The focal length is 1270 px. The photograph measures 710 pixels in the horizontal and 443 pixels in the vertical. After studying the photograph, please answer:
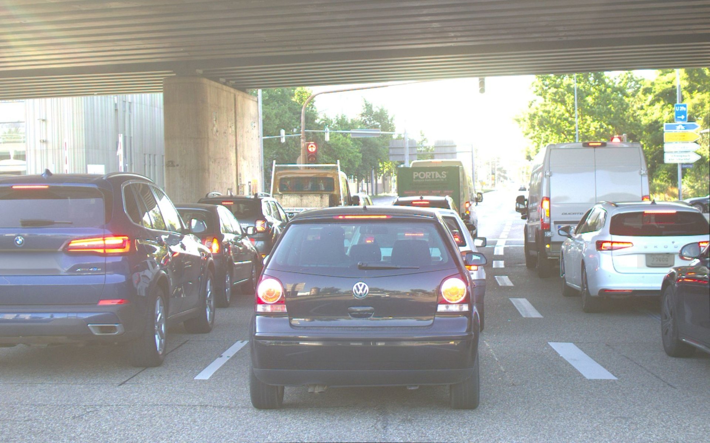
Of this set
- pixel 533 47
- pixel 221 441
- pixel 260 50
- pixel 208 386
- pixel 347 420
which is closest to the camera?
pixel 221 441

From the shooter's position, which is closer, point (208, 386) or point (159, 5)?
point (208, 386)

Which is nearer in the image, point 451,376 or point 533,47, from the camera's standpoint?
point 451,376

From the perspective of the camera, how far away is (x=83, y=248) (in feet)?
34.3

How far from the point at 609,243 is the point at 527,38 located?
48.3 feet

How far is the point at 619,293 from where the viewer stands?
52.0 ft

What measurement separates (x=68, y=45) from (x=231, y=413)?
21.3m

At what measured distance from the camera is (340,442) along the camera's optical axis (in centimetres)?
783

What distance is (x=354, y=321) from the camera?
8468 millimetres

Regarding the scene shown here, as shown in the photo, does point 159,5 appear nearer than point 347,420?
No

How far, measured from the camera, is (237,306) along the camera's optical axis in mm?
17713

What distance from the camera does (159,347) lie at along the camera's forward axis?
10.9 m

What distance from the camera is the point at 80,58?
3200 centimetres

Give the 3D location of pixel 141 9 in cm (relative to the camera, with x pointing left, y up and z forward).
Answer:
(395, 387, 2377)

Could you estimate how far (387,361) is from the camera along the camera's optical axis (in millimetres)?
8427

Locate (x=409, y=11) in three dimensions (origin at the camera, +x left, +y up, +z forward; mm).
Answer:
(-1105, 3972, 24644)

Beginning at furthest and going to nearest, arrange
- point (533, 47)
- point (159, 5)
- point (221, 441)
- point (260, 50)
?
point (533, 47), point (260, 50), point (159, 5), point (221, 441)

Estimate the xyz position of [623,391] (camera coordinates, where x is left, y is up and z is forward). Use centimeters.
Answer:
(-214, -137, 1000)

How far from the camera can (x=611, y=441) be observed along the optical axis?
7935 millimetres

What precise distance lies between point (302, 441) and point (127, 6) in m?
16.3

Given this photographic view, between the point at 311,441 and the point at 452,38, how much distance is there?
22.5m

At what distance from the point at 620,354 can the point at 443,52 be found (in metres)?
21.6

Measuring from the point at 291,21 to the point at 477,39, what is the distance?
20.0ft
